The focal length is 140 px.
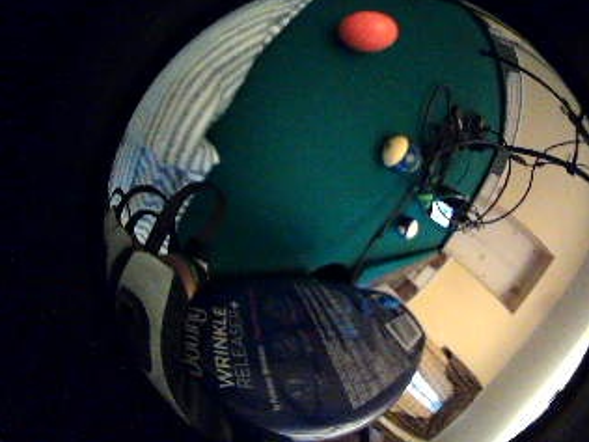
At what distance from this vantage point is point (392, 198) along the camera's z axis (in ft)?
0.769

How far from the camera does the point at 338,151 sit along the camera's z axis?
163 mm

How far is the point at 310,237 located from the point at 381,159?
17.0cm

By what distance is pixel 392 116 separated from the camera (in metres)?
0.142

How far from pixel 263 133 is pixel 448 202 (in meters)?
0.453

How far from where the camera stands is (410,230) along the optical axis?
0.822 feet

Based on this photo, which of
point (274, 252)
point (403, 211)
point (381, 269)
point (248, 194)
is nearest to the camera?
point (248, 194)

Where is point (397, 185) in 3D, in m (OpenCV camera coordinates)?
(0.195, -0.072, 0.220)

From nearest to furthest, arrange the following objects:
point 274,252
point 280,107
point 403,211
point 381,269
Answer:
point 280,107, point 274,252, point 403,211, point 381,269

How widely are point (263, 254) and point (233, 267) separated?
5.3 centimetres

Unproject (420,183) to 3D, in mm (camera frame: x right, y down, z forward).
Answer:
(251, -82, 209)

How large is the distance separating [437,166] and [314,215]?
35.2cm

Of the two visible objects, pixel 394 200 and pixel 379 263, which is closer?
pixel 394 200

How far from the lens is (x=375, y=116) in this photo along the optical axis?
0.141m

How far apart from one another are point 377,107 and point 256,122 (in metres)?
0.154

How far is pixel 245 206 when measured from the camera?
0.170 m

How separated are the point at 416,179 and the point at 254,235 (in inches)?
12.91

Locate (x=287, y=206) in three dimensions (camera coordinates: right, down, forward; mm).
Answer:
(-9, -19, 187)

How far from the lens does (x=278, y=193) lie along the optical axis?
174 millimetres

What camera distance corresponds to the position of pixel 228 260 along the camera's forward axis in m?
0.203

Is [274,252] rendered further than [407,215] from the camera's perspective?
No

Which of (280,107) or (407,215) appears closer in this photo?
(280,107)

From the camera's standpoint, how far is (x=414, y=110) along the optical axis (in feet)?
0.447
